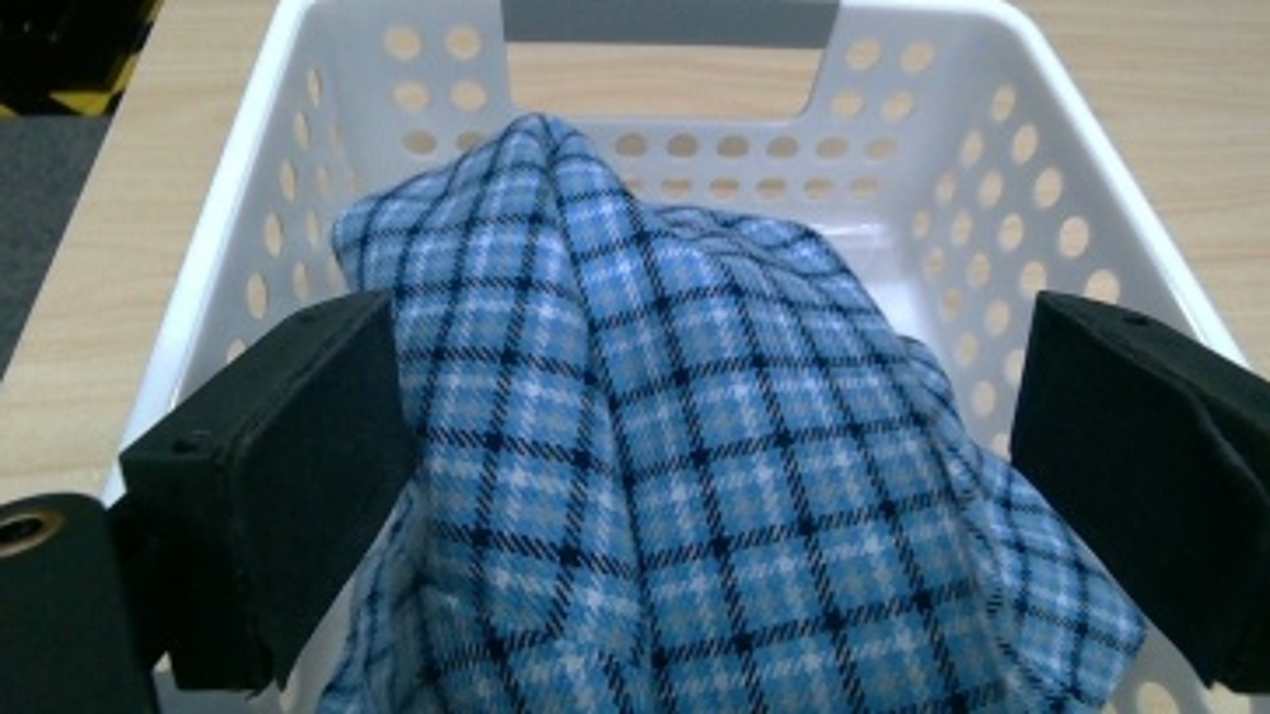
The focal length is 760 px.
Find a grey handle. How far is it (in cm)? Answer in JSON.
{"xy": [666, 5], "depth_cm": 17.6}
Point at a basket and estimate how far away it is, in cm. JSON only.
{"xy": [991, 138], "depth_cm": 18.7}
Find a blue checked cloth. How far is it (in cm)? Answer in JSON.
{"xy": [690, 453], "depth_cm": 9.7}
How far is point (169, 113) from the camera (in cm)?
24.4
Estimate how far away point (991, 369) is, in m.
0.185
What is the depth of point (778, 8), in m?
0.179
